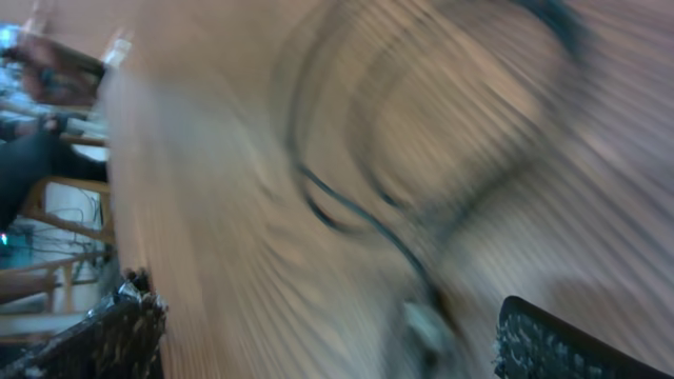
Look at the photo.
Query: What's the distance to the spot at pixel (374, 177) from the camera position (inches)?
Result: about 8.2 inches
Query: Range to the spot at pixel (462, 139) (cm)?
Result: about 17.9 centimeters
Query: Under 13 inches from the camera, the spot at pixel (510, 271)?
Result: yes
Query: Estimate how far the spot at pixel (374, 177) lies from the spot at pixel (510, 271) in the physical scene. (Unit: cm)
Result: about 9.0 centimeters
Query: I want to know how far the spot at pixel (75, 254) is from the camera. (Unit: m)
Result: about 2.481 meters
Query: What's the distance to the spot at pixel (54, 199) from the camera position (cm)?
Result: about 245.5 centimeters
